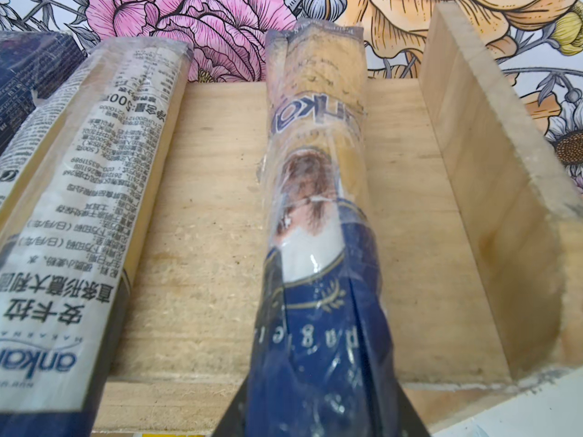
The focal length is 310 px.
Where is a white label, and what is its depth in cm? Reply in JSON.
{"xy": [22, 362], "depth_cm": 10.1}
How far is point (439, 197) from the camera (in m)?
0.171
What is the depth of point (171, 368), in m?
0.124
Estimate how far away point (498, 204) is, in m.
0.128
